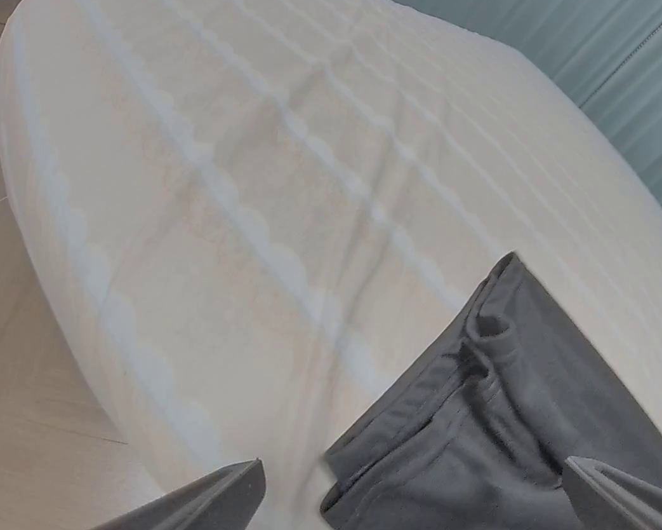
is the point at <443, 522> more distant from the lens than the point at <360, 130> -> no
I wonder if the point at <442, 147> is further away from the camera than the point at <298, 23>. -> no
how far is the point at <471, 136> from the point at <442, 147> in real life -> approximately 7.1 cm
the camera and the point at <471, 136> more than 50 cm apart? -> no
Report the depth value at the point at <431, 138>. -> approximately 29.3 cm
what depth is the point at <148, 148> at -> approximately 18.0 cm
